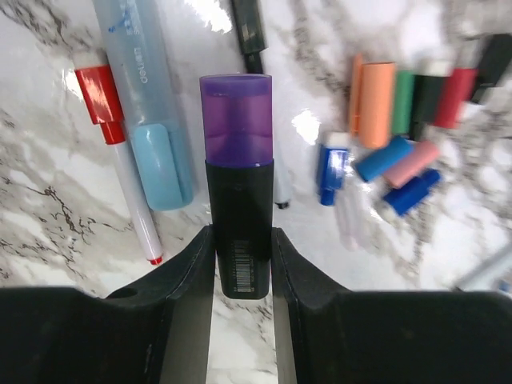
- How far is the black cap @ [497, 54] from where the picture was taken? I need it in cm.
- 15.4 centimetres
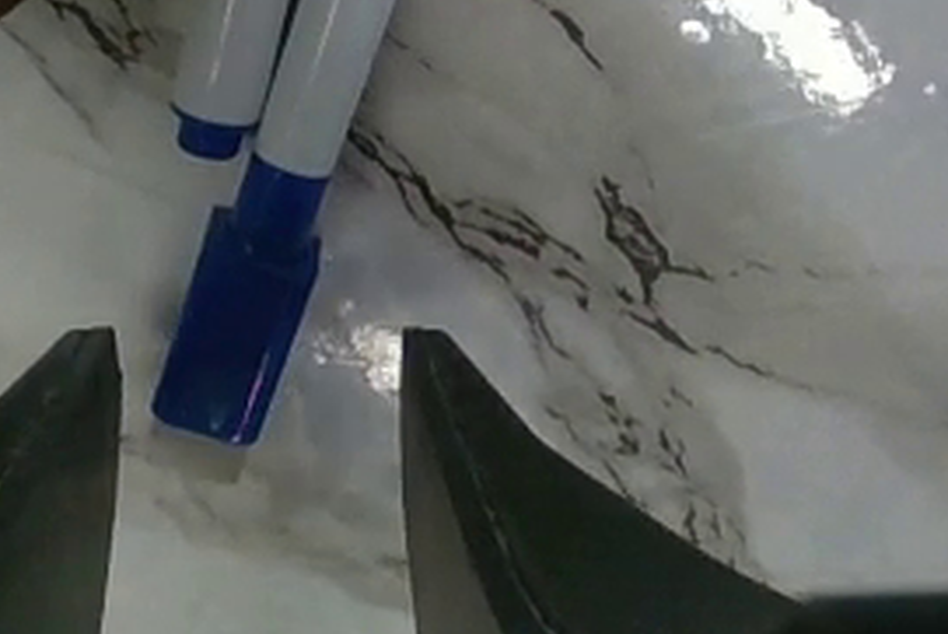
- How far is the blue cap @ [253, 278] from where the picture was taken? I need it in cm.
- 15.0 centimetres
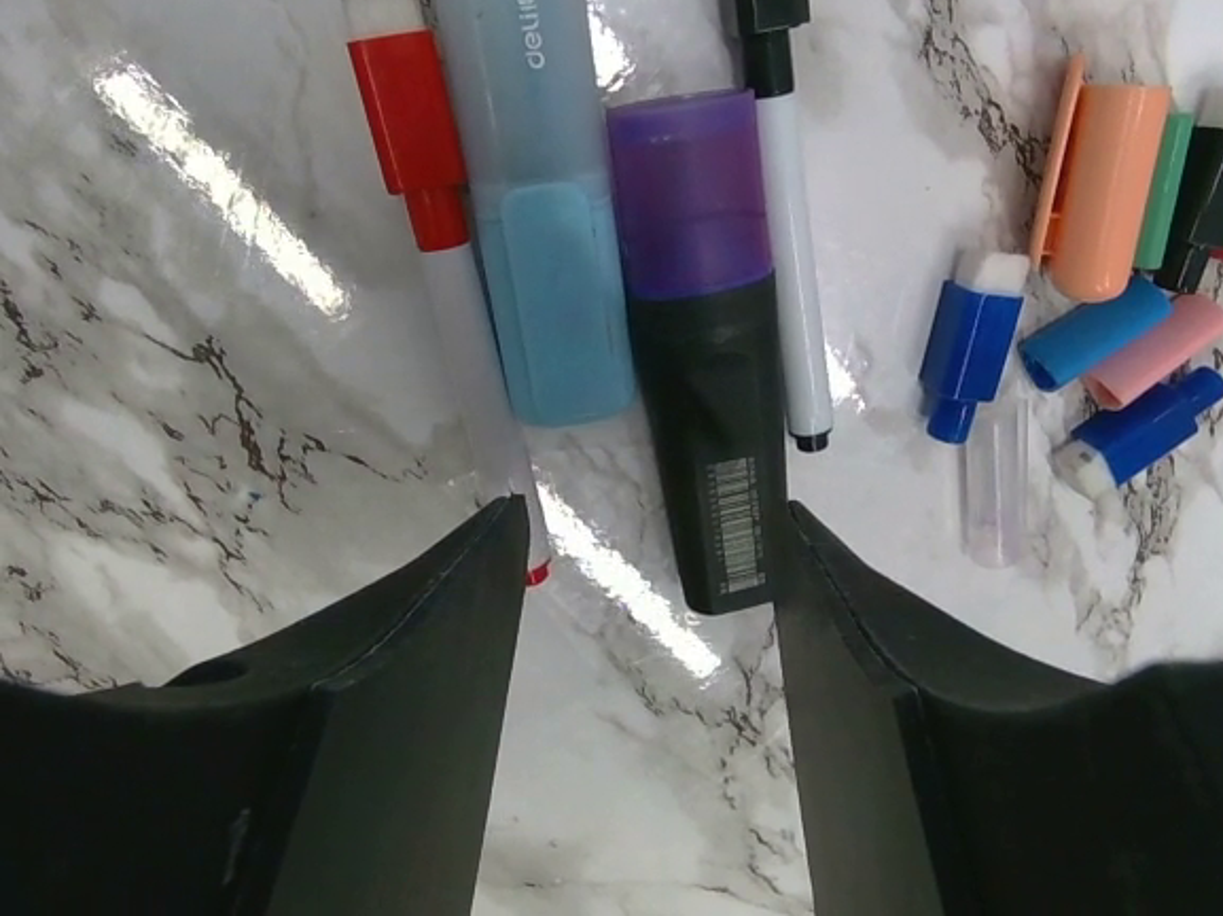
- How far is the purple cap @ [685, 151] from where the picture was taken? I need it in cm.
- 13.7 centimetres
